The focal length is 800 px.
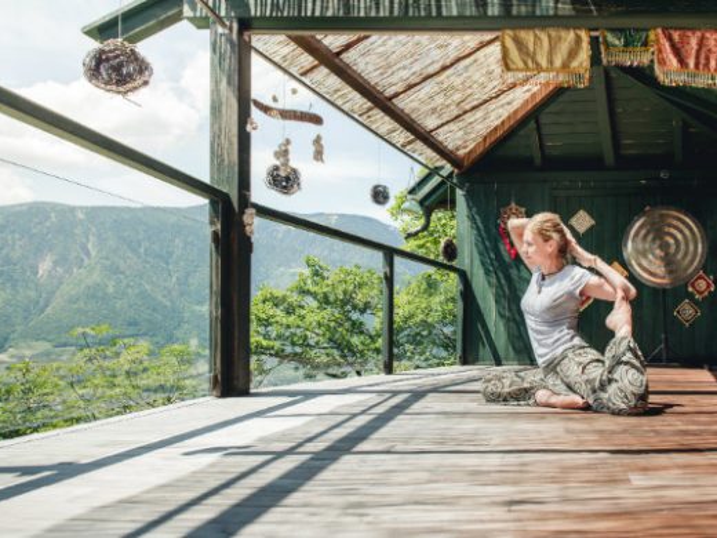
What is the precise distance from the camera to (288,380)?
19.0 ft

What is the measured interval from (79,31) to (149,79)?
1803 mm

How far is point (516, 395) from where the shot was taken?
154 inches

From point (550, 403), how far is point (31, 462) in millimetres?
2330

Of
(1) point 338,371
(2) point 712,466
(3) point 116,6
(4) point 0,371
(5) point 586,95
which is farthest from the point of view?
(1) point 338,371

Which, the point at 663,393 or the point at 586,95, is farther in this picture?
the point at 586,95

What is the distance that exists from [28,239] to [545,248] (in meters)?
2.30

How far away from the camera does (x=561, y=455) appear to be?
226 centimetres

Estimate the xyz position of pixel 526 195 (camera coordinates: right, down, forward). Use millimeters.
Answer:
(2029, -893, 9585)

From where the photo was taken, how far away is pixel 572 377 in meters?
3.62

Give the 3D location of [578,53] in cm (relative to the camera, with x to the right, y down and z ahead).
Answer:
(135, -132, 485)

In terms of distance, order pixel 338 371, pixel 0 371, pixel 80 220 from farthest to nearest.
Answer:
pixel 338 371 → pixel 80 220 → pixel 0 371

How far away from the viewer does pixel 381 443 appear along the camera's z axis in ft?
8.40

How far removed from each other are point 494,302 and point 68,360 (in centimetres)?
704

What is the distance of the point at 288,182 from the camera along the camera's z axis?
512 cm

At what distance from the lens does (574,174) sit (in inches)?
373

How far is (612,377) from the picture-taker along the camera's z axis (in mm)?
3455

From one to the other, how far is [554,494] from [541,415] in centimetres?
167

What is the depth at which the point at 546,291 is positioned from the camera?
3.74 m

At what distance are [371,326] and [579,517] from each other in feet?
58.0

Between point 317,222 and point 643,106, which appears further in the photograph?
point 643,106

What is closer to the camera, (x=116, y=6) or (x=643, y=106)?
(x=116, y=6)

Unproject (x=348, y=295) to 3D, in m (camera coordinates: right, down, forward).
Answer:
(-0.26, 0.69, 20.44)
